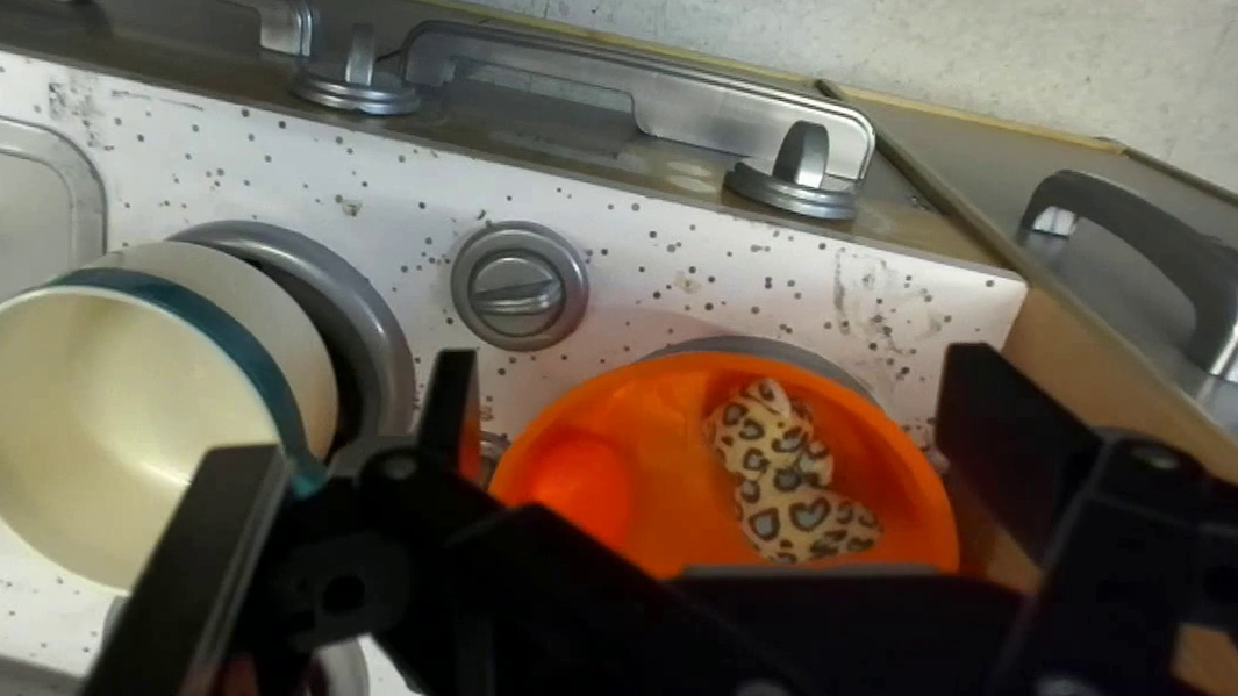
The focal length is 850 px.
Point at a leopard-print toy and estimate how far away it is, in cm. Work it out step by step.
Pixel: (795, 494)
Opposite edges: (737, 509), (831, 453)
Apparent size = √((831 - 737)² + (509 - 453)²) = 109 px
True size ≈ 3.7 cm
Distance from the camera = focal length · true size / apparent size = 850 · 3.7 / 109 = 28.9 cm
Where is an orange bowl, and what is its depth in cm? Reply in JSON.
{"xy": [664, 523], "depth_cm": 34.3}
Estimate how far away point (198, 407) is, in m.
0.350
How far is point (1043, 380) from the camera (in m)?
0.287
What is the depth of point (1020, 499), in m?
0.127
